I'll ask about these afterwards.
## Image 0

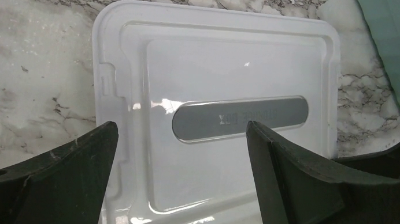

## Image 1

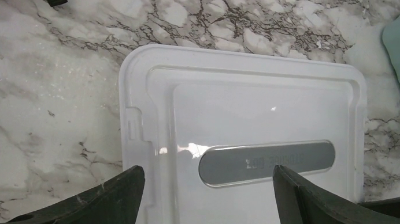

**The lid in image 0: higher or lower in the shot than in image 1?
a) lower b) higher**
b

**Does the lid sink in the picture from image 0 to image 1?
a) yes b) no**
a

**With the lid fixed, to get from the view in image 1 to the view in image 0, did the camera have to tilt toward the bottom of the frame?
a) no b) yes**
b

